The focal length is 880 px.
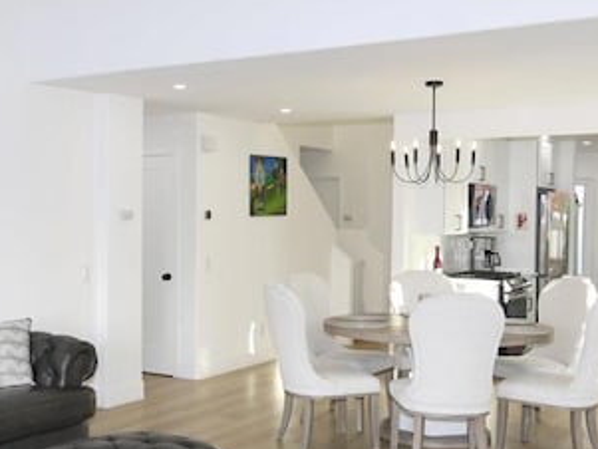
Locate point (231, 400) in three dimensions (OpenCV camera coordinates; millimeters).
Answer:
(-560, 1449, 7244)

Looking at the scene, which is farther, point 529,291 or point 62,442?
point 529,291

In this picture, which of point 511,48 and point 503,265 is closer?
point 511,48

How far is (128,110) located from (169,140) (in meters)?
1.07

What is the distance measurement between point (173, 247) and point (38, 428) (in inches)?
134

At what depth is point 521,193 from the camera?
981 cm

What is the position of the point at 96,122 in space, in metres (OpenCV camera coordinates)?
(-1.62, -0.82, 6.95)

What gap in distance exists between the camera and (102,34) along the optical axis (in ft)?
19.5

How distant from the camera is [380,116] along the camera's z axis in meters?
8.55

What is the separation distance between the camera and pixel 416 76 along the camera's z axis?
6160 mm

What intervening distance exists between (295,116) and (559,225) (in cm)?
375

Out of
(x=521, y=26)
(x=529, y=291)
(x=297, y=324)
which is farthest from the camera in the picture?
(x=529, y=291)

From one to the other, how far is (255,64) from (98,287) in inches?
95.5

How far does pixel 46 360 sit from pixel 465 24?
314 cm

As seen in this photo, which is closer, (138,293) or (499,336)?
(499,336)

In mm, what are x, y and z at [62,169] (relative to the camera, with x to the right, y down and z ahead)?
(-1824, -423, 6671)

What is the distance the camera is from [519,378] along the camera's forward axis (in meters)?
5.81

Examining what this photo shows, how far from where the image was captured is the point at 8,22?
6.21 metres

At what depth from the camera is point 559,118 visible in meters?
7.71

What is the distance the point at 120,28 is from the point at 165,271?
9.63ft

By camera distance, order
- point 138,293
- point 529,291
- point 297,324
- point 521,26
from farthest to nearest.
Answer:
point 529,291 > point 138,293 > point 297,324 > point 521,26

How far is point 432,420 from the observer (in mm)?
5563

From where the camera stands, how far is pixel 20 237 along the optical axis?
249 inches
